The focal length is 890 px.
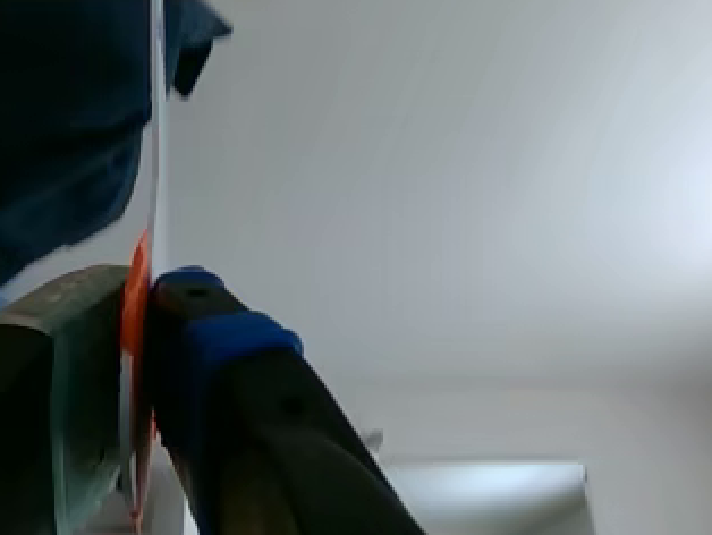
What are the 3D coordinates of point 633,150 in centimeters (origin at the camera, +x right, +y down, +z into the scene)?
(45.5, -19.4, 155.1)

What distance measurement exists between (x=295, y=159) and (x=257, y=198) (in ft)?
0.48

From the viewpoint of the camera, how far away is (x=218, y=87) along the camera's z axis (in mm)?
1372

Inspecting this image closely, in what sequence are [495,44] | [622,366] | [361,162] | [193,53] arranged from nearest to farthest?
[193,53] < [495,44] < [361,162] < [622,366]

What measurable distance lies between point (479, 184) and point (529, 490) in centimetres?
120.5

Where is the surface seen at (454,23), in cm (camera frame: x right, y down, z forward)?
(13.4, -34.1, 127.5)

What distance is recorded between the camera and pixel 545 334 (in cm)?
220.9

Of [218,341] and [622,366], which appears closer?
[218,341]

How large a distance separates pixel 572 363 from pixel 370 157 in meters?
1.07

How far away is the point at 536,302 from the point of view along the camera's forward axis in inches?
81.41

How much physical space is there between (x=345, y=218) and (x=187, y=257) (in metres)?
0.36

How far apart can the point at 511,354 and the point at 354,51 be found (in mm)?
1209

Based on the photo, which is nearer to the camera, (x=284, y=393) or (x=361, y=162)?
(x=284, y=393)

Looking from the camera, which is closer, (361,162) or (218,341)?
(218,341)

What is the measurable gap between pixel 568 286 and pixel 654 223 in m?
0.29

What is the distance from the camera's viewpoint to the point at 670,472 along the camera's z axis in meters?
2.48

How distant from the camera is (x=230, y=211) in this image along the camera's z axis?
1699 millimetres

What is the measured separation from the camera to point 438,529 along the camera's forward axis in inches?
103.07

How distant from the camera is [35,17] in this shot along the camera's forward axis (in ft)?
1.66

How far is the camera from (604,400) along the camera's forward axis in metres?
2.54

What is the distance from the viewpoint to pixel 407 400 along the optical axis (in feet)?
8.34

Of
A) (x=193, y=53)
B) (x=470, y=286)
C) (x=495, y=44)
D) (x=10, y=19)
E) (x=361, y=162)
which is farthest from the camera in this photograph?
(x=470, y=286)

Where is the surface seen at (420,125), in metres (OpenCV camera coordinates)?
(0.100, -0.230, 1.475)
